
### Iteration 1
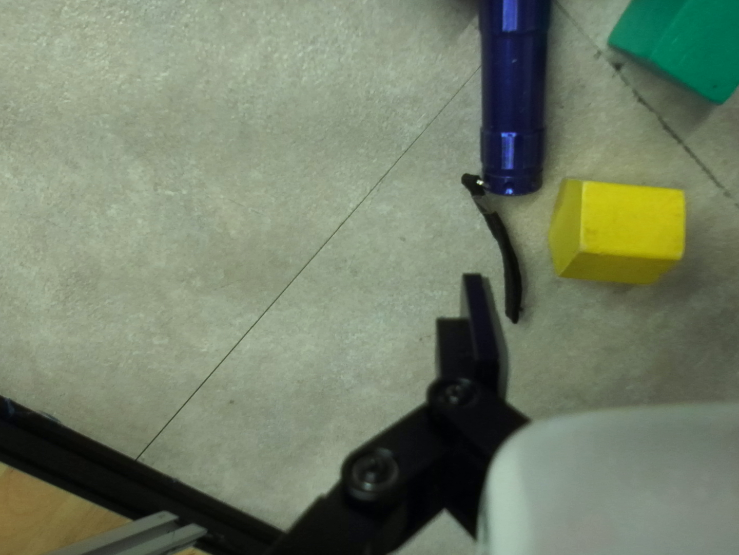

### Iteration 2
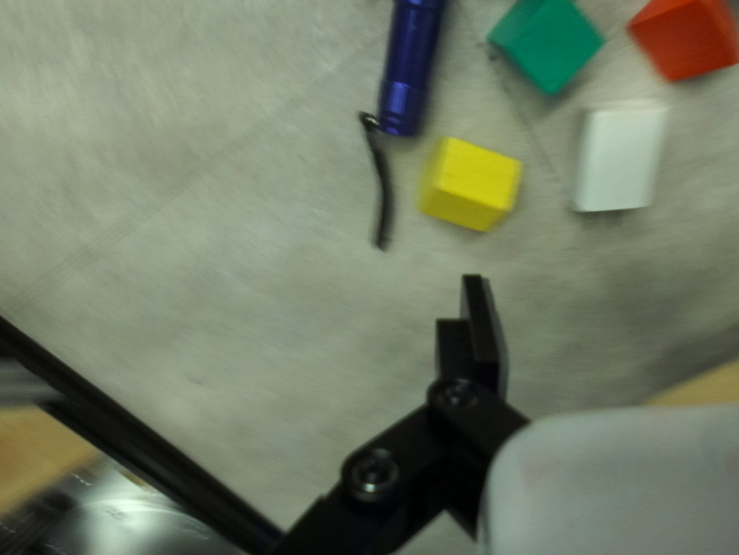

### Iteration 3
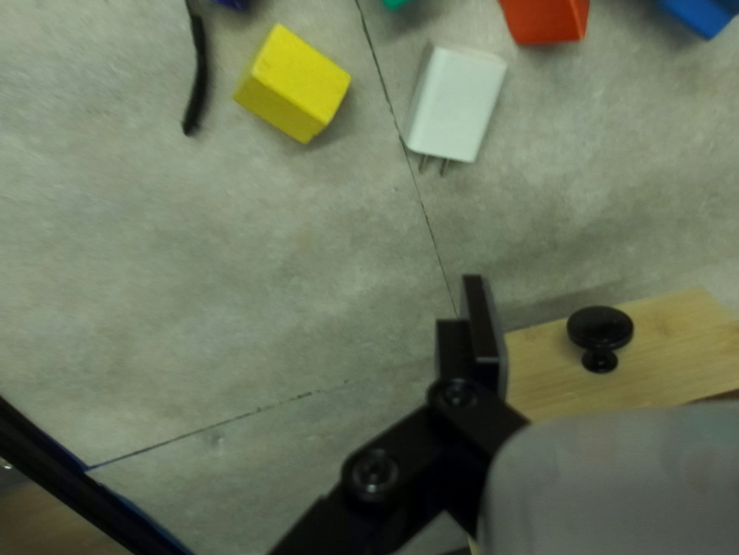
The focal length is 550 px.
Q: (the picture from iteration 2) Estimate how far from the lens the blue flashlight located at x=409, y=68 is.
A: 25.0cm
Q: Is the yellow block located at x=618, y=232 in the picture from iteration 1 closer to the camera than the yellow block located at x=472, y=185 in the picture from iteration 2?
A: yes
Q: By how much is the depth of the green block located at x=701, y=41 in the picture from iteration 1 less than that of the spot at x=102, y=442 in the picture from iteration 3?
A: 26.5cm
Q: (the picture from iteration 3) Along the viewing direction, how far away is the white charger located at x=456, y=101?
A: 27.1cm
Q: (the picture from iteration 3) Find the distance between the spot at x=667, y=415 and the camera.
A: 7.7cm
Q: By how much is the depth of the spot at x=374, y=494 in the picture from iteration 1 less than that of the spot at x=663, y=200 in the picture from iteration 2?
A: 21.9cm
